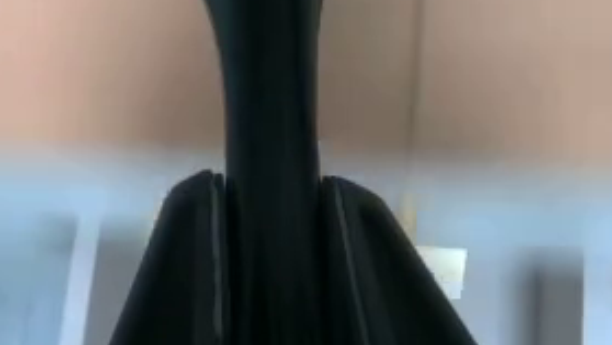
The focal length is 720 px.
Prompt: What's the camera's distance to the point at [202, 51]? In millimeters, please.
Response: 247mm

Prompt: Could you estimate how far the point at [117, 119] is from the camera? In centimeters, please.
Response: 23.9cm

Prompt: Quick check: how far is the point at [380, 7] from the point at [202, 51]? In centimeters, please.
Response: 6.1cm

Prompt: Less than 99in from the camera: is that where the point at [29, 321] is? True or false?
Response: true

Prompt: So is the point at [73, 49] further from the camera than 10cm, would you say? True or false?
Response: true

